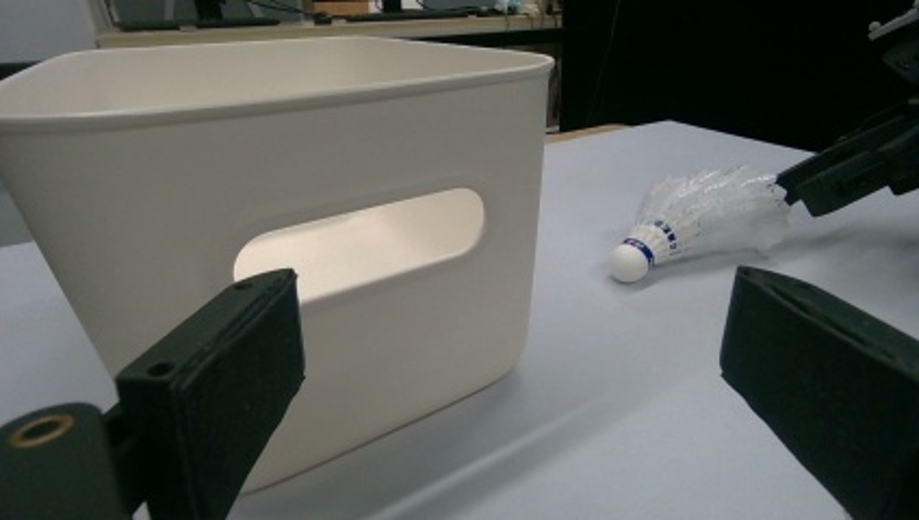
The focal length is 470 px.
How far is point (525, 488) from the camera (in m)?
0.18
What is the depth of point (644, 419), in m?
0.21
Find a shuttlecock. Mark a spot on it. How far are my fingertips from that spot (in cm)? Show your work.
Where the fingertips would meet: at (500, 291), depth ≈ 11.4 cm
Shuttlecock: at (709, 211), depth ≈ 31.8 cm
Forward = object depth - fingertip depth = 31.8 - 11.4 = 20.4 cm
Right of the fingertips ≈ 16.0 cm
Down from the fingertips ≈ -4.1 cm
Straight-line distance = √(forward² + right² + down²) = √(20.4² + 16.0² + (-4.1)²) = 26.2 cm
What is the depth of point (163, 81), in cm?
30.8
